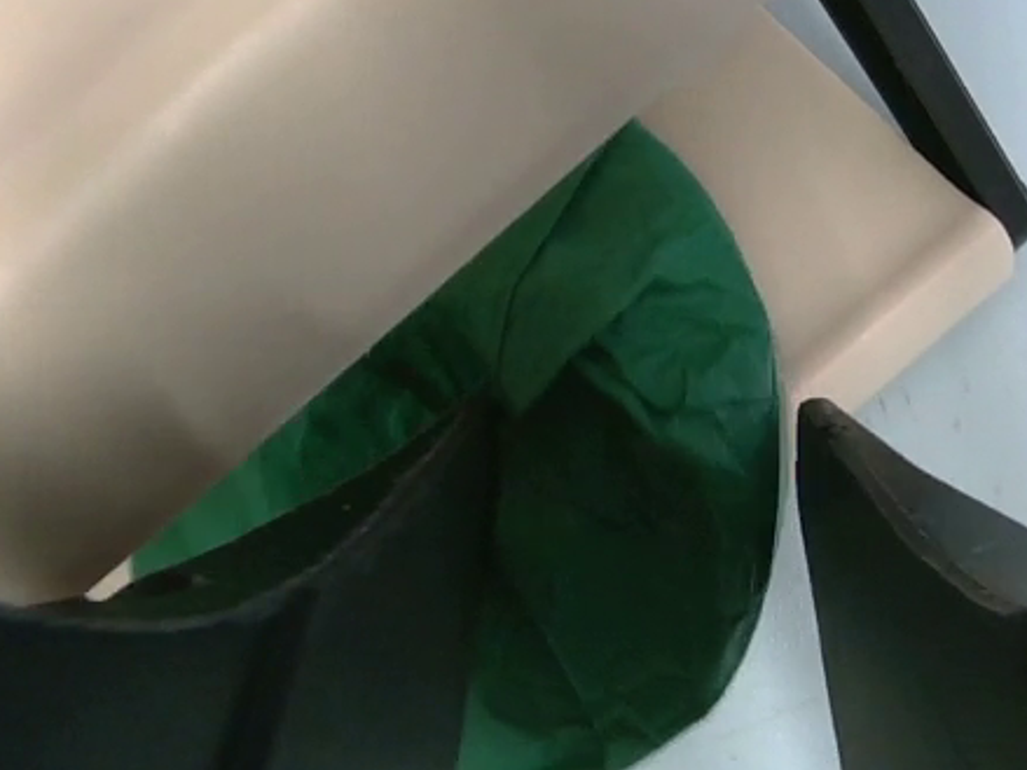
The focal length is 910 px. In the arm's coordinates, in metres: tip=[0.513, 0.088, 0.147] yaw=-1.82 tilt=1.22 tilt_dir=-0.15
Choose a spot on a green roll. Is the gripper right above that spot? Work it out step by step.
Green roll: at (597, 689)
Spot straight below the gripper: (638, 418)
Gap right in the picture ≈ -0.003 m
Gap up in the picture ≈ -0.041 m
Picture right, in the arm's axes = (cos(yaw), sin(yaw)) = (cos(-1.82), sin(-1.82)) = (-0.247, -0.969)
Picture up, in the arm's axes = (-sin(yaw), cos(yaw)) = (0.969, -0.247)
Move = gap right × picture right + gap up × picture up = -0.003 × (-0.247, -0.969) + (-0.041) × (0.969, -0.247) = (-0.039, 0.013) m
New position = tip + move = (0.513, 0.088) + (-0.039, 0.013) = (0.474, 0.101) m
Length of the move = √((-0.039)² + 0.013²) = 0.041 m
Lined up (within 0.02 m)? 0.041 ≥ 0.02, so no
